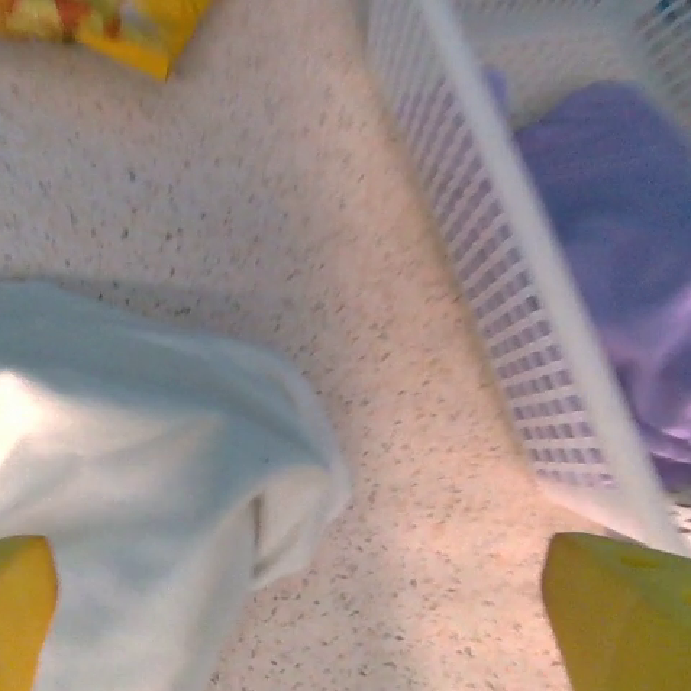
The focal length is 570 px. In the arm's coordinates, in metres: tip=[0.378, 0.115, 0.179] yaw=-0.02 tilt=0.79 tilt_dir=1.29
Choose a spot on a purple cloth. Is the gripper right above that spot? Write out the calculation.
Purple cloth: at (656, 246)
Going straight down, the gripper lands at: (202, 542)
Gap right in the image ~ 0.194 m
Gap up in the image ~ 0.127 m
Image right, in the arm's axes = (cos(yaw), sin(yaw)) = (cos(-0.02), sin(-0.02)) = (1.000, -0.020)
Image up, in the arm's axes = (-sin(yaw), cos(yaw)) = (0.020, 1.000)
Move = gap right * image right + gap up * image up = 0.194 * (1.000, -0.020) + 0.127 * (0.020, 1.000) = (0.197, 0.123) m
New position = tip + move = (0.378, 0.115) + (0.197, 0.123) = (0.575, 0.238) m
Distance to move = sqrt(0.197**2 + 0.123**2) = 0.232 m
Lined up (within 0.02 m)? 0.232 >= 0.02, so no
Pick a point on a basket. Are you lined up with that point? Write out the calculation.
Basket: at (685, 49)
Going straight down, the gripper lands at: (202, 542)
Gap right in the image ~ 0.294 m
Gap up in the image ~ 0.298 m
Image right, in the arm's axes = (cos(yaw), sin(yaw)) = (cos(-0.02), sin(-0.02)) = (1.000, -0.020)
Image up, in the arm's axes = (-sin(yaw), cos(yaw)) = (0.020, 1.000)
Move = gap right * image right + gap up * image up = 0.294 * (1.000, -0.020) + 0.298 * (0.020, 1.000) = (0.300, 0.292) m
New position = tip + move = (0.378, 0.115) + (0.300, 0.292) = (0.678, 0.407) m
Distance to move = sqrt(0.300**2 + 0.292**2) = 0.419 m
Lined up (within 0.02 m)? 0.419 >= 0.02, so no
